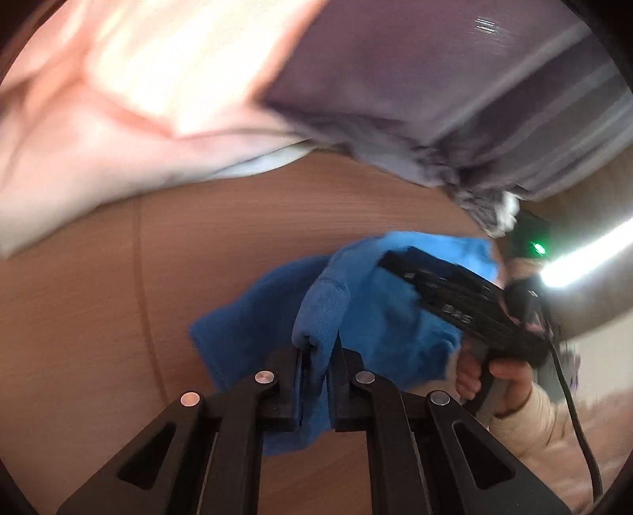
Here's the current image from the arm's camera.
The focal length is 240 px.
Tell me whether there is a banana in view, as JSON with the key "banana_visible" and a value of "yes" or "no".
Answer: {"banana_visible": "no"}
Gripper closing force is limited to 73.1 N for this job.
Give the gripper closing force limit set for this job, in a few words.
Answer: 73.1 N
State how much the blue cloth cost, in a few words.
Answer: can't tell from the photo
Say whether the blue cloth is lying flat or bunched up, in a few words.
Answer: bunched up
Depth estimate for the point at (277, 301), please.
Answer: 176 mm
